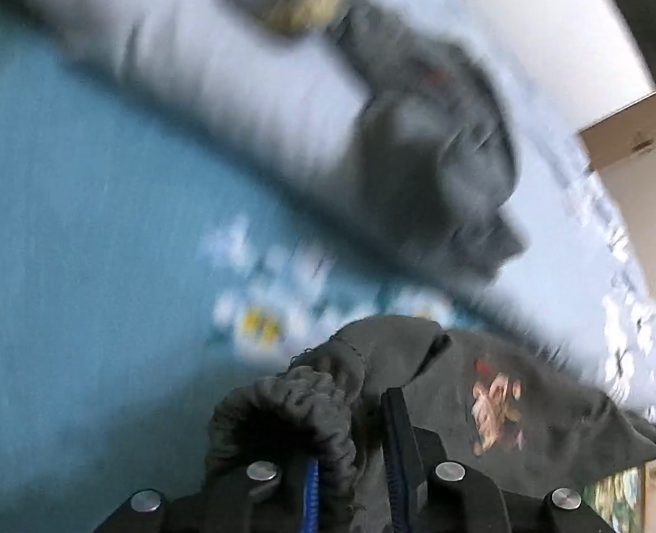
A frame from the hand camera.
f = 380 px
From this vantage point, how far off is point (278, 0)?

8.1 in

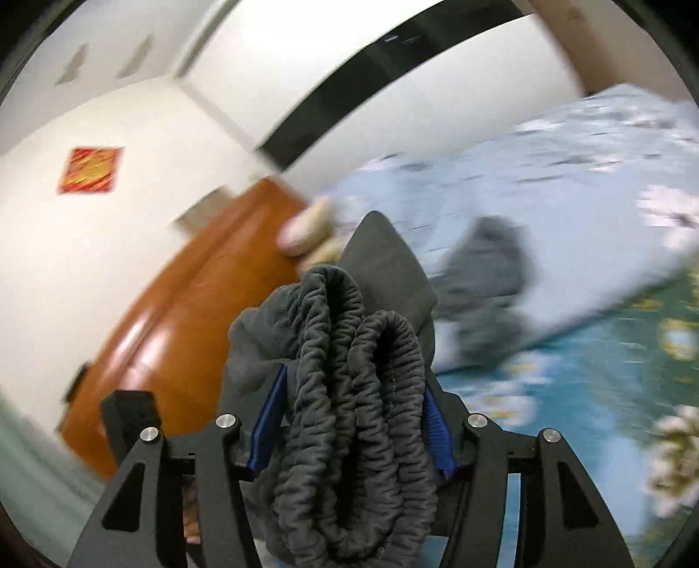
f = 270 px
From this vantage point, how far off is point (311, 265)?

50.9 in

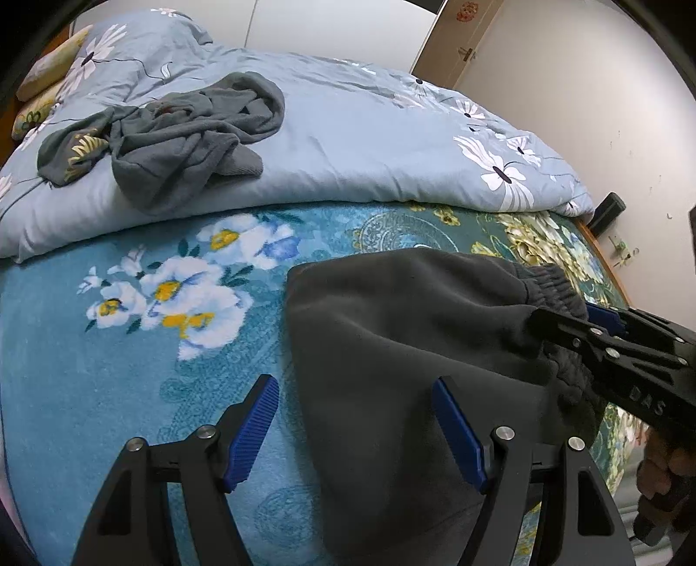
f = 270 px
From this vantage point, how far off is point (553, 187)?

19.6 in

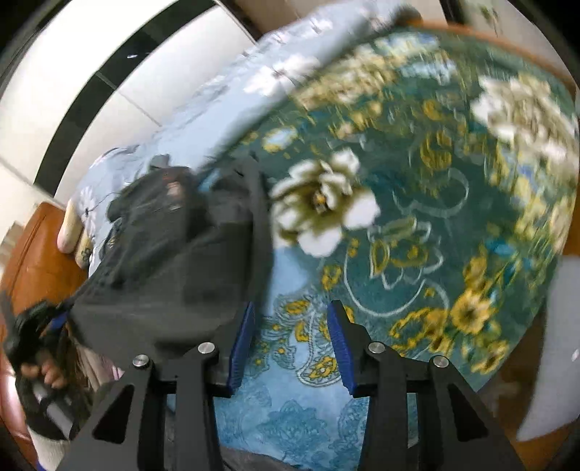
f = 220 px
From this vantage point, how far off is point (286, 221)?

11.5 in

